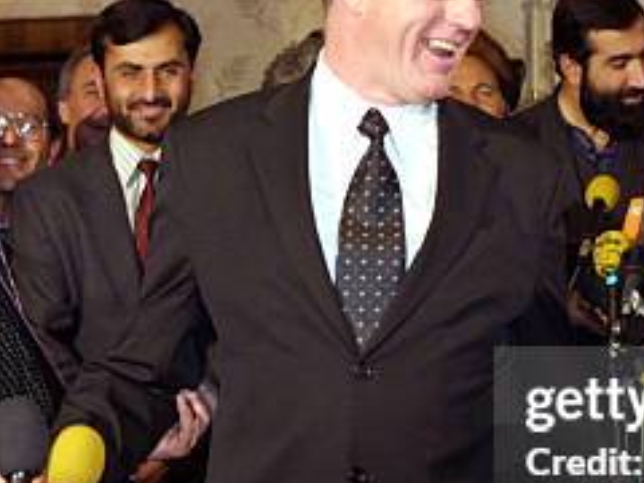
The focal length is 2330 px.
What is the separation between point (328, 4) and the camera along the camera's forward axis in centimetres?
323

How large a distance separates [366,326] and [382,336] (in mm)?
43

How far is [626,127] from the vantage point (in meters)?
6.07

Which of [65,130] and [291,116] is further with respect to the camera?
[65,130]

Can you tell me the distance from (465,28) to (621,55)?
117 inches

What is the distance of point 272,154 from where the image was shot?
325cm

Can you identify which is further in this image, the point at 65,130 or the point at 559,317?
the point at 65,130

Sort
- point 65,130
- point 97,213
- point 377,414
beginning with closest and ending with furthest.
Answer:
point 377,414, point 97,213, point 65,130

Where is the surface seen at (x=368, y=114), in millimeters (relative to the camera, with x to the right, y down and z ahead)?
(65, -177, 3230)

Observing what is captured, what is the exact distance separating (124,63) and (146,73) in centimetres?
6

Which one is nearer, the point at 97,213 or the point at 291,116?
the point at 291,116

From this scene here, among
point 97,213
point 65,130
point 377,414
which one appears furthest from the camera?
point 65,130

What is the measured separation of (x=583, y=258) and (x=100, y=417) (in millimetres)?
1454

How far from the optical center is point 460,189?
3223 millimetres

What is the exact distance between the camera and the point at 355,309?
316 centimetres

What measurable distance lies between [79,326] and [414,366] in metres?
1.85

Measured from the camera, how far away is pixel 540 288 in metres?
3.26

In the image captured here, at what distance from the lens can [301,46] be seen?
18.5ft

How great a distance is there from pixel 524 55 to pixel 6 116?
2.76 metres

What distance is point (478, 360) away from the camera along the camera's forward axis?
3.16 metres

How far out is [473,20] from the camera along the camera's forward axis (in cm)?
318

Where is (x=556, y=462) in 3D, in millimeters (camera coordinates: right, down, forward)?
(338, 318, 3348)

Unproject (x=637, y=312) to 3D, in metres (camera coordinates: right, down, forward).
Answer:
(0.57, 0.13, 4.23)
